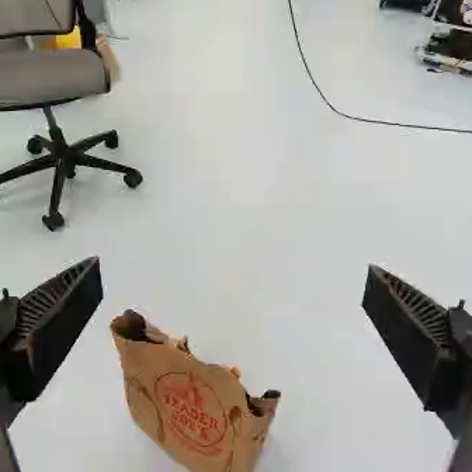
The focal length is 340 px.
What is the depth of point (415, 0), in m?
4.347
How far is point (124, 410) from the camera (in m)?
0.882
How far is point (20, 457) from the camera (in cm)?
80.0
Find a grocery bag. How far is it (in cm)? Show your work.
Location: (193, 412)
Edges: (122, 372), (260, 450)
Size in the image = sqrt((260 - 122)^2 + (450 - 372)^2) = 159 px
Actual size: about 32.1 cm
Distance = focal length * actual size / size in the image = 340 * 32.1 / 159 = 68.6 cm
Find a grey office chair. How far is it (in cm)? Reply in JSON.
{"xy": [14, 11], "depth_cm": 104.5}
